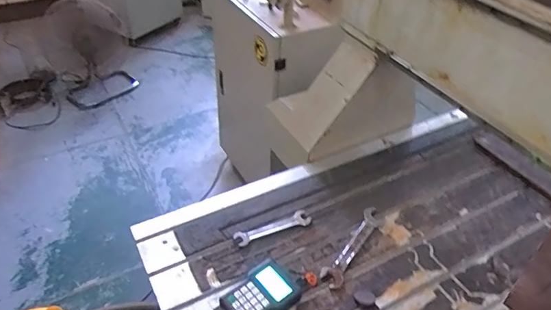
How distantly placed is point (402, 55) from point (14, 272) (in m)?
1.760

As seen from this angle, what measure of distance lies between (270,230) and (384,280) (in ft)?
0.914

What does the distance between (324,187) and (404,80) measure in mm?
386

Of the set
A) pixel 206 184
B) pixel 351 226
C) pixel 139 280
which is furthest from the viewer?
pixel 206 184

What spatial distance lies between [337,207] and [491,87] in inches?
18.18

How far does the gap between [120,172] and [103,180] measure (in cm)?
11.5

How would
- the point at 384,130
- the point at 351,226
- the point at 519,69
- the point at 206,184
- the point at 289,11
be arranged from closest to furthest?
the point at 519,69, the point at 351,226, the point at 384,130, the point at 289,11, the point at 206,184

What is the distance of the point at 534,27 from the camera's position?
2.301 feet

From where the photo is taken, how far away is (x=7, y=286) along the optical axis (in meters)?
1.715

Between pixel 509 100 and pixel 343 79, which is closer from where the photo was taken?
pixel 509 100

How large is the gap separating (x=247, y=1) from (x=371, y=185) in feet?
2.942

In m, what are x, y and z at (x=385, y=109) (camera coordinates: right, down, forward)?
(0.325, -0.133, 1.244)

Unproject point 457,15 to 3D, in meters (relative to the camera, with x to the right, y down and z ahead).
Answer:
(0.358, -0.274, 0.832)

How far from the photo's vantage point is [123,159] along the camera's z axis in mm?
2218

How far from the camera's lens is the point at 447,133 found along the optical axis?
1.308 m

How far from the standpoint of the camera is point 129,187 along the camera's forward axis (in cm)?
210.5

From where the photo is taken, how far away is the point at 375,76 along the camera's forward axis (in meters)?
1.136

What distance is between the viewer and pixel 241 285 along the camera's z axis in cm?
87.2

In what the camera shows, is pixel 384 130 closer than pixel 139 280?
Yes

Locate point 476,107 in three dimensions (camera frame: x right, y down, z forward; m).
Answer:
(0.391, -0.093, 0.823)

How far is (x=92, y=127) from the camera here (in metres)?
2.564

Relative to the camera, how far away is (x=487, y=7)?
2.523 feet

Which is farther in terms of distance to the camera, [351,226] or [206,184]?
[206,184]
